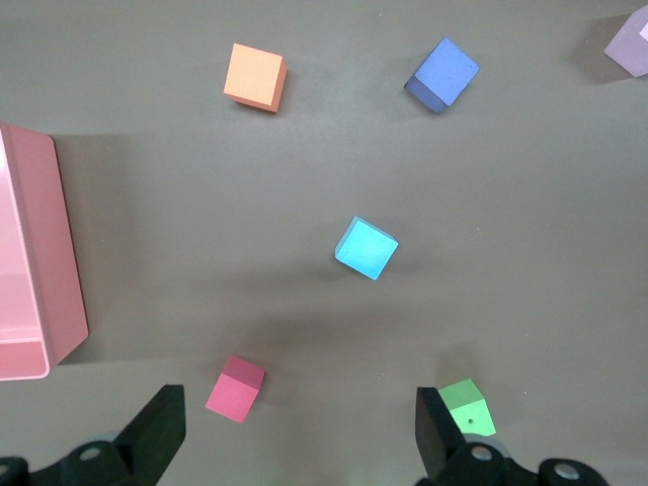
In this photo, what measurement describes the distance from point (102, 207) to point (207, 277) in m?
0.18

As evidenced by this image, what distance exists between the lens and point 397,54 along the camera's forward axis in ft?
1.74

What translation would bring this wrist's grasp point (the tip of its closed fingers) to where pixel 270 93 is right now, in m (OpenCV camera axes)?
(-0.058, -0.250, 0.313)

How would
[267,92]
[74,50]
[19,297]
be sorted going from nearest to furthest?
[267,92]
[74,50]
[19,297]

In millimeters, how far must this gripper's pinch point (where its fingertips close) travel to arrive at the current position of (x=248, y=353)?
465

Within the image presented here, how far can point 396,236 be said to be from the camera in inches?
22.63

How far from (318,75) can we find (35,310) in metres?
0.47

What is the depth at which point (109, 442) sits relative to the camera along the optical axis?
0.362ft

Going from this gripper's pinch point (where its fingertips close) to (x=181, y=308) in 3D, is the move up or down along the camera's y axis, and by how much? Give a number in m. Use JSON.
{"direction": "down", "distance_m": 0.029}

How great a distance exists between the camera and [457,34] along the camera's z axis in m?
0.53

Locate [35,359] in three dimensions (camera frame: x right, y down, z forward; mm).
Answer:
(-400, 155, 535)

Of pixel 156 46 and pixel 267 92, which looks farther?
pixel 156 46

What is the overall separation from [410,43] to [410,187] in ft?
0.64

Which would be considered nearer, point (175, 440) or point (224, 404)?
point (175, 440)

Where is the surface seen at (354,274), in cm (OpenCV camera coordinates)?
(4.1, 4.1, 58.4)

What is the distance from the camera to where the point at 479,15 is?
525 millimetres

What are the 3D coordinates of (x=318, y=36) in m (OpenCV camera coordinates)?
(-0.012, -0.284, 0.526)

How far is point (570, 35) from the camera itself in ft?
1.74

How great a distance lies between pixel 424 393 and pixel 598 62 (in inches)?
23.64

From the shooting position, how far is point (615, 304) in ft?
1.96

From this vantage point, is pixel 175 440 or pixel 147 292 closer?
pixel 175 440

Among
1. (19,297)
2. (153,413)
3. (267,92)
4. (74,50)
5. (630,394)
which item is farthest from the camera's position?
(630,394)

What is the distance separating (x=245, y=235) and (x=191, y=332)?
0.17m

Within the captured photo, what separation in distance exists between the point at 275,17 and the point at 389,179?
10.47 inches

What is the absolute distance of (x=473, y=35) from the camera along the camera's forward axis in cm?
52.9

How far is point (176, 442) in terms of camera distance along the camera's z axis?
0.14 metres

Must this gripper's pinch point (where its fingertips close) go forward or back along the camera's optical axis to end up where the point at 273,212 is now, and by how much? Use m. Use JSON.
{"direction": "forward", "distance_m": 0.402}
